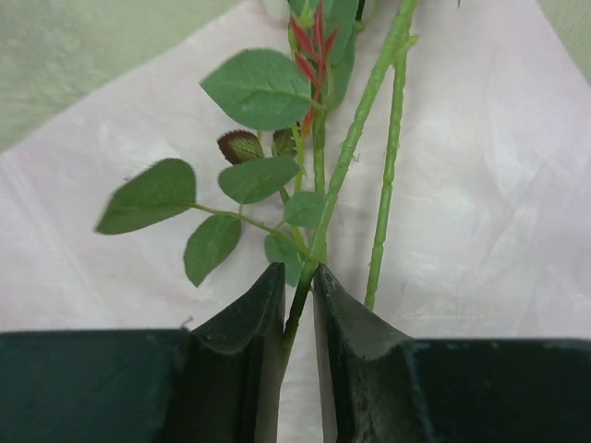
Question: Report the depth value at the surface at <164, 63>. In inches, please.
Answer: Roughly 7.5 in from the viewpoint.

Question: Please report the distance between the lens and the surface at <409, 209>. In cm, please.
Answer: 18.2 cm.

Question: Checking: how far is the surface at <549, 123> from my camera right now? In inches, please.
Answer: Estimated at 6.8 in.

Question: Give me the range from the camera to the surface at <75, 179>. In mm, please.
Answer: Roughly 199 mm.

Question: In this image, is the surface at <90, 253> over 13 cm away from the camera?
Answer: Yes

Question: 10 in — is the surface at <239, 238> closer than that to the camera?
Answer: Yes

